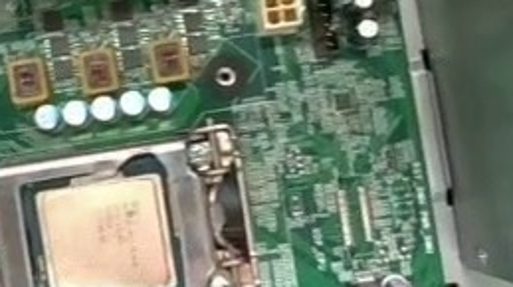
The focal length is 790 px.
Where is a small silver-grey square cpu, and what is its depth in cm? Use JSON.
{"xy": [107, 248], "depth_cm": 20.2}
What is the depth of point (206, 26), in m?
0.21
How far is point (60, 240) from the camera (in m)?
0.20
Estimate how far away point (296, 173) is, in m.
0.21
